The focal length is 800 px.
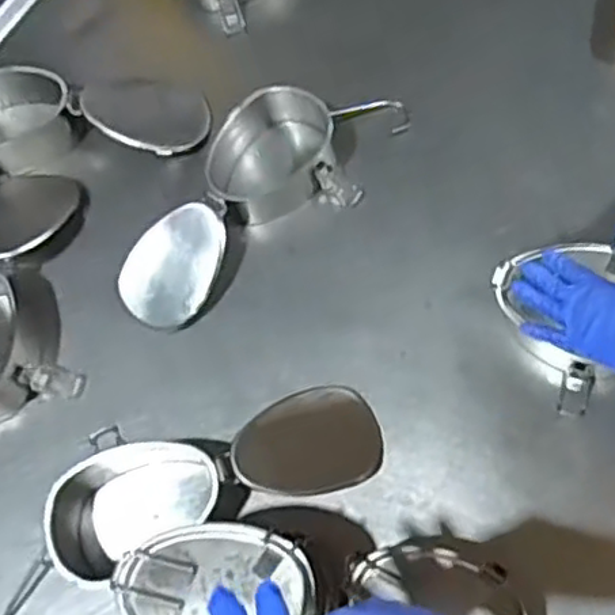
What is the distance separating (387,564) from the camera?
71.4cm

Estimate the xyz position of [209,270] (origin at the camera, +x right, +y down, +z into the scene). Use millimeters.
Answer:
(-102, -40, 914)

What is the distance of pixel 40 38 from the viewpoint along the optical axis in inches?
45.58

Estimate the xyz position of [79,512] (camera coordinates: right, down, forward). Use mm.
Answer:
(-220, 205, 846)

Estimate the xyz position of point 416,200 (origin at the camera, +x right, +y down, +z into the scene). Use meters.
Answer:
(0.130, -0.125, 0.917)

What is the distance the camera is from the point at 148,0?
1186 mm

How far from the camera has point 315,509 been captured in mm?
816

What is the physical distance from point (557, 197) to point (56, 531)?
2.056ft

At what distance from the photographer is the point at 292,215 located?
0.966 m

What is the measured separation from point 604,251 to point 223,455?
0.429m

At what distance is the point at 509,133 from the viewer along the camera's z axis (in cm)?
93.5

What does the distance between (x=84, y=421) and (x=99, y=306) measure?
133 mm

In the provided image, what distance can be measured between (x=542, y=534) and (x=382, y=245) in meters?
0.363

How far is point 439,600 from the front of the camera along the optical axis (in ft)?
2.255

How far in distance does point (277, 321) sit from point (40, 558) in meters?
0.332

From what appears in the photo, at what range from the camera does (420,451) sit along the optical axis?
0.810 metres

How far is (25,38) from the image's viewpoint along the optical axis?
1153mm
